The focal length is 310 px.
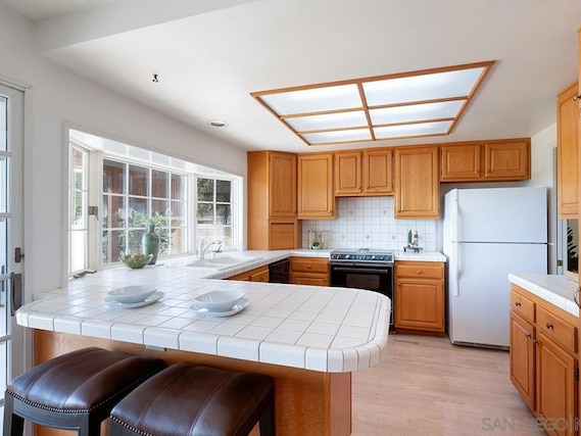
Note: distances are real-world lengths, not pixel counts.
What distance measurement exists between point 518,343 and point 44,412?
2.64 meters

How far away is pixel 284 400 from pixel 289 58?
5.35ft

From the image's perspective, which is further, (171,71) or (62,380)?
(171,71)

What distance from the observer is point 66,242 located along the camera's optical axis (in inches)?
69.7

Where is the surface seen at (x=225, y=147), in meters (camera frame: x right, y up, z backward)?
(-0.74, 0.79, -3.44)

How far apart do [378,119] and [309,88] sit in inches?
36.4

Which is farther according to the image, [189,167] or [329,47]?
[189,167]

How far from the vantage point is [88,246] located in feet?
7.51

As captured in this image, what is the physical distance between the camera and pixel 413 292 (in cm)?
342

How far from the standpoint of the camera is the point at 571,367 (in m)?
1.49

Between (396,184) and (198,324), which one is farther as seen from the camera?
(396,184)

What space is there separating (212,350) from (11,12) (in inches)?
75.0

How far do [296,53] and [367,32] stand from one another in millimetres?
371

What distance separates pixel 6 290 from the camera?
1.51 m

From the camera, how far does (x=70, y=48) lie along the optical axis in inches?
61.0

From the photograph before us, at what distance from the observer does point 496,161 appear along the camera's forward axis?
339 centimetres

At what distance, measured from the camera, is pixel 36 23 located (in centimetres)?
159

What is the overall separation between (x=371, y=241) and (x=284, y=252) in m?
1.23

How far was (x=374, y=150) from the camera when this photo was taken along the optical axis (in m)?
3.80

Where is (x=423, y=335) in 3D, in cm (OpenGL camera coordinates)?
(148, -131, -344)

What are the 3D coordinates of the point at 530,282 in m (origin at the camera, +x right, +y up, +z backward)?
(1.50, -0.40, -1.93)

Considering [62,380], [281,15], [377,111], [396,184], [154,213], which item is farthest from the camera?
[396,184]

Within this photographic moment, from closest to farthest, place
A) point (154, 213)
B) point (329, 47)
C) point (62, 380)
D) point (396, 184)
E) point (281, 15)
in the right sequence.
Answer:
point (62, 380)
point (281, 15)
point (329, 47)
point (154, 213)
point (396, 184)
